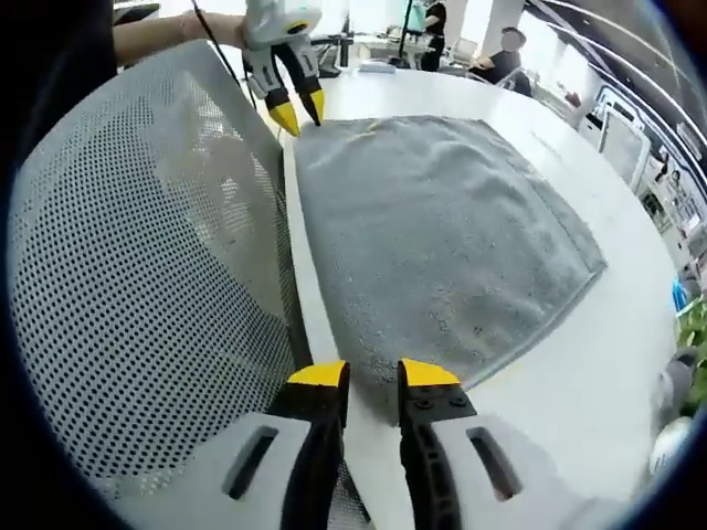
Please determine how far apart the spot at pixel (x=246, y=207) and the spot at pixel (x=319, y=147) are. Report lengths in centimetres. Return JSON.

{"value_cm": 14.3}

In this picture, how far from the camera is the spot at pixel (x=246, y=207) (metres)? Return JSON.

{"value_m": 0.168}

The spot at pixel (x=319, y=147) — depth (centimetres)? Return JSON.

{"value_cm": 26.6}

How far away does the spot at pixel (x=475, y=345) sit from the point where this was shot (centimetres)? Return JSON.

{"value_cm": 14.7}

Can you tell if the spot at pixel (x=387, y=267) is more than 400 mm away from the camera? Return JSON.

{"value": false}

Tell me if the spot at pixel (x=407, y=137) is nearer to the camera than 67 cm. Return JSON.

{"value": true}

